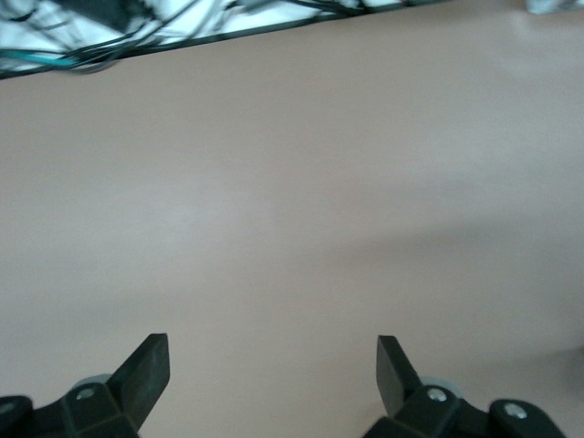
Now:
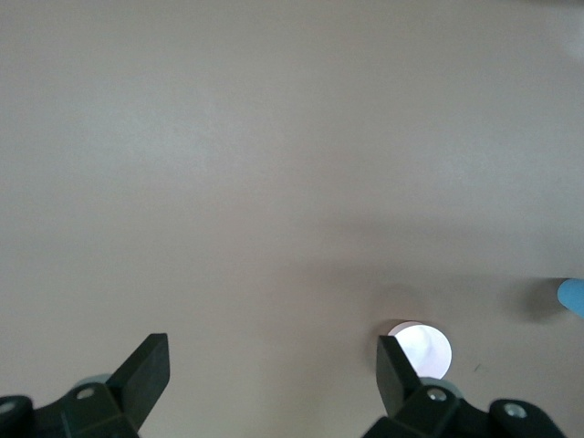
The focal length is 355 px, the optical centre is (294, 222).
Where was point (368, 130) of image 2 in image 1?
[289, 228]
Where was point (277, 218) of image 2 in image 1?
[211, 358]
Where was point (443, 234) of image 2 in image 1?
[421, 327]
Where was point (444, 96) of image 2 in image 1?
[371, 161]
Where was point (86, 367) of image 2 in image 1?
out of view
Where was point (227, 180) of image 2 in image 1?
[141, 328]
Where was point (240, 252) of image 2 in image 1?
[179, 407]
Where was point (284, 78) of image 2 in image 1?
[173, 195]
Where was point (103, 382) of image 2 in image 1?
on the gripper
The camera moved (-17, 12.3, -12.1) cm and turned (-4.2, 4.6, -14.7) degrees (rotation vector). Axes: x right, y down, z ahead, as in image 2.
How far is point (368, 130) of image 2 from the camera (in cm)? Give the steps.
In image 1: (289, 228)
Lens distortion: small
Corrected for the turn = (289, 228) rotated by (4.2, -4.6, 14.7) degrees = (263, 197)
Disparity in x = 263 − 368 = -105 px
Pixels from centre = 263 − 294 = -31 px
Depth = (focal length × move right − pixels from centre × move ahead) / disparity = (355 × (-17) − (-31) × (-12.1)) / (-105) = (-6035 − 375.1) / (-105) = -6410.1 / (-105) = 61.0 cm
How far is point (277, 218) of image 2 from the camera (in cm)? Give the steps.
In image 1: (211, 358)
Lens distortion: small
Corrected for the turn = (211, 358) rotated by (4.2, -4.6, 14.7) degrees = (154, 303)
Disparity in x = 154 − 277 = -123 px
Pixels from centre = 154 − 294 = -140 px
Depth = (focal length × move right − pixels from centre × move ahead) / disparity = (355 × (-17) − (-140) × (-12.1)) / (-123) = (-6035 − 1694) / (-123) = -7729 / (-123) = 62.8 cm
